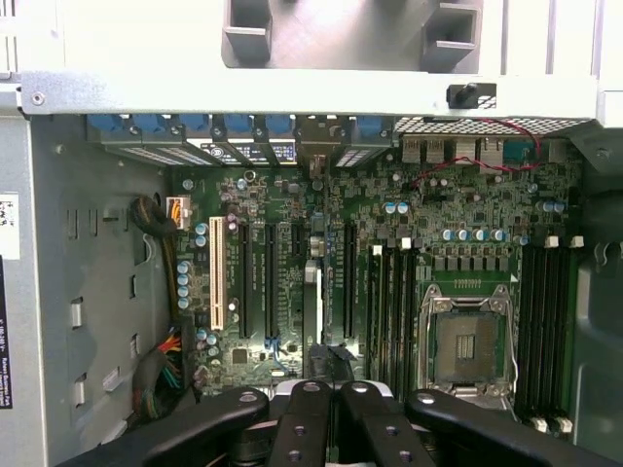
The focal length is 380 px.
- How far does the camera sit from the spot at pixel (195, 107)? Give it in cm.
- 14.5 centimeters
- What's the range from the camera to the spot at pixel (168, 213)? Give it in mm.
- 266 millimeters
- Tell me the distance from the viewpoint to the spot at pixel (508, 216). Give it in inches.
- 11.9 inches
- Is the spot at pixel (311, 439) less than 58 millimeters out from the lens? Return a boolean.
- false
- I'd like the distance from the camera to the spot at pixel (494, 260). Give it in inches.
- 11.8 inches
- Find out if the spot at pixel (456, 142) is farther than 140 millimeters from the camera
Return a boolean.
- true
